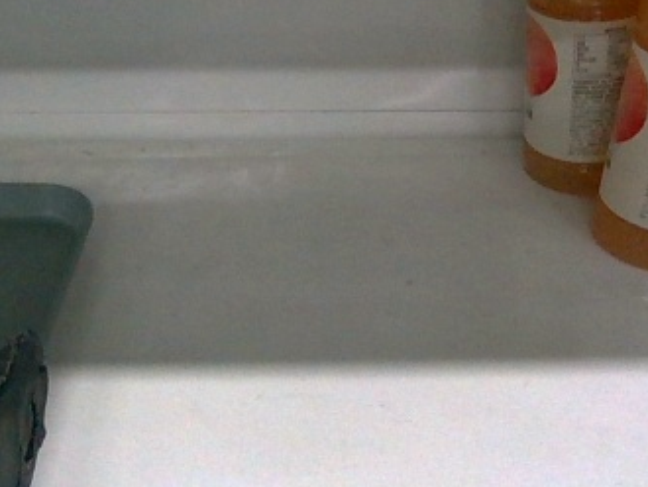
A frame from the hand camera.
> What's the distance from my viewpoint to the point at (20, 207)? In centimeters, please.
Approximately 40.3 centimeters.
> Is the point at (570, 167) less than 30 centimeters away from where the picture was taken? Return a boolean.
False
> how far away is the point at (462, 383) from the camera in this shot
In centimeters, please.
Approximately 32.5 centimeters.
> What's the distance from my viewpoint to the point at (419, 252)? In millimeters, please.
Approximately 399 millimeters.
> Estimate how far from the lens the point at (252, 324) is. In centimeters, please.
Approximately 35.1 centimeters.
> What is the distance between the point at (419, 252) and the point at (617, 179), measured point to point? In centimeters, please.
Approximately 10.1 centimeters.
